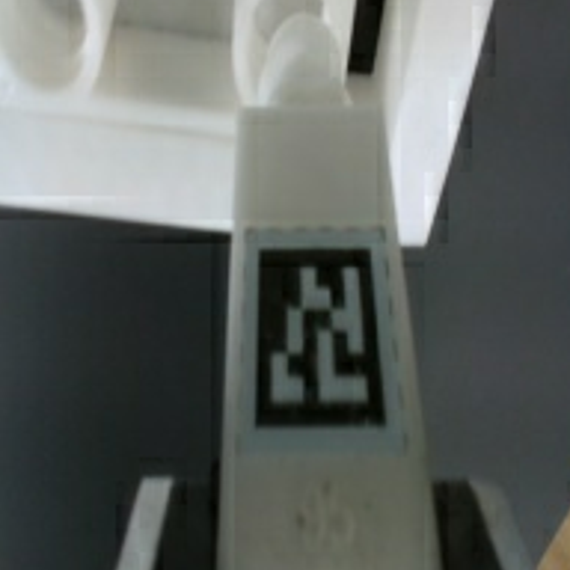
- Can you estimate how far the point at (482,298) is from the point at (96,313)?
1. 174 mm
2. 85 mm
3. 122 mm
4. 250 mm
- 1. 174 mm
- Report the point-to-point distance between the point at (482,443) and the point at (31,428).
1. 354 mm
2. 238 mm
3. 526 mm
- 2. 238 mm
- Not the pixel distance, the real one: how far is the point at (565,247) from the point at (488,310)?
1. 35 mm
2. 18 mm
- 1. 35 mm
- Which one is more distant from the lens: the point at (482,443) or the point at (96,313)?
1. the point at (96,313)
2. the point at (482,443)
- 2. the point at (482,443)
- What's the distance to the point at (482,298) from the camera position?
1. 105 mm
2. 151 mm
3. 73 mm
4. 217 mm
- 4. 217 mm
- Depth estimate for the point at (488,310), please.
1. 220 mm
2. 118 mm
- 1. 220 mm
